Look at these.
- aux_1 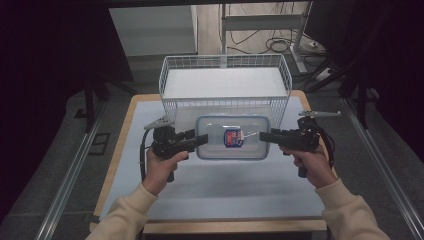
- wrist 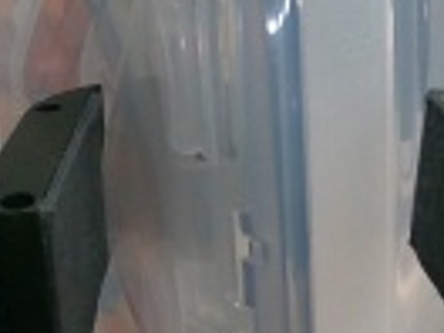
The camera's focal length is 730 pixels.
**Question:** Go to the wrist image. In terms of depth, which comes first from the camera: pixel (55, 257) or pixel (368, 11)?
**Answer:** pixel (55, 257)

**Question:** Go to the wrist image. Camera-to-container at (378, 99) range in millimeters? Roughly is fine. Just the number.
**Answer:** 125

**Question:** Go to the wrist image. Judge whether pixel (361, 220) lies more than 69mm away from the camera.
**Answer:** Yes.

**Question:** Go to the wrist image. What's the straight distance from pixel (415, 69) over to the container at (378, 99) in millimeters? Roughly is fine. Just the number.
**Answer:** 19

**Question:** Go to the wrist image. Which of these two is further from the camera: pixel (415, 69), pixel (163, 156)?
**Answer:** pixel (415, 69)

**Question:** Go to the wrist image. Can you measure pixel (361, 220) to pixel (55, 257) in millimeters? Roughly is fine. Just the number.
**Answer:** 62

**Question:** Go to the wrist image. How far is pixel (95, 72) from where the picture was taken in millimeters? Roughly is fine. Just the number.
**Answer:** 119

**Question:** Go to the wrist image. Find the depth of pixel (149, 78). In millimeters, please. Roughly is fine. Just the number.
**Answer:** 106

